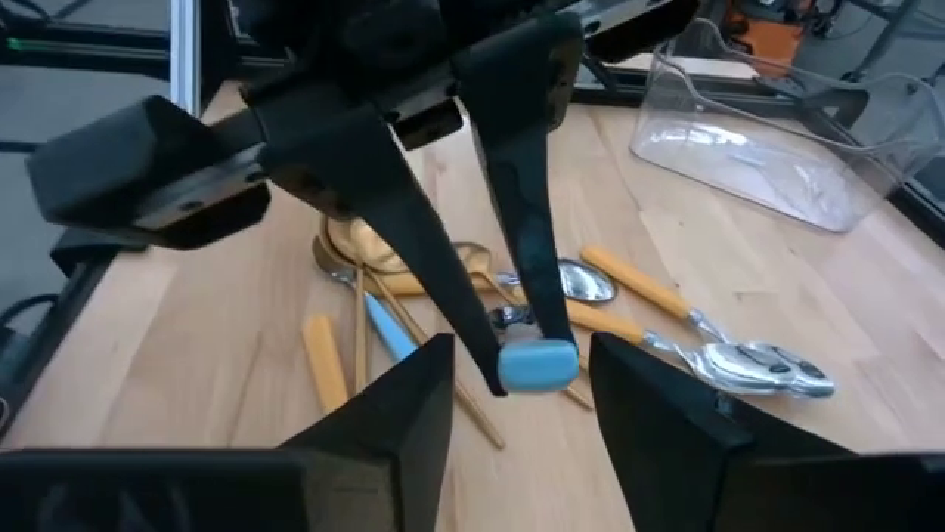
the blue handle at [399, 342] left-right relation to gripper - Left.
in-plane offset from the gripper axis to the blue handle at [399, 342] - Left by 5.9 cm and down by 9.4 cm.
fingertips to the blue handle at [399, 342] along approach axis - 16.9 cm.
